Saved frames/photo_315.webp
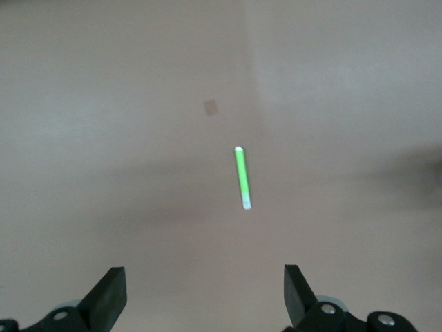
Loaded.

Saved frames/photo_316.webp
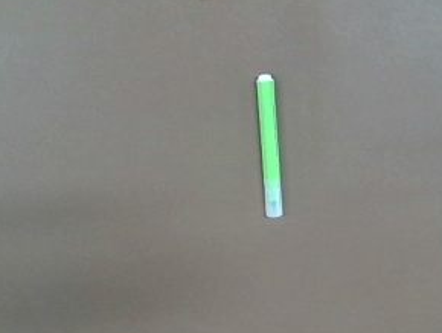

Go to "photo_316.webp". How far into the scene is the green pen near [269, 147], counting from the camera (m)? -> It's roughly 0.551m from the lens.
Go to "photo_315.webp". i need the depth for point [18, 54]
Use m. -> I'd estimate 0.555m.
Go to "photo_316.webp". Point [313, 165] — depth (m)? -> Maybe 0.555m.
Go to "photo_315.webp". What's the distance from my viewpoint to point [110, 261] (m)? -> About 0.628m from the camera.
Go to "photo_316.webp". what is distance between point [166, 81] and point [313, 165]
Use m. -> That's roughly 0.158m.
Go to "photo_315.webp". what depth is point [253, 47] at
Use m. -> About 0.521m.
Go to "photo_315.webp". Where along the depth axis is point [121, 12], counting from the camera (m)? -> That's 0.526m.
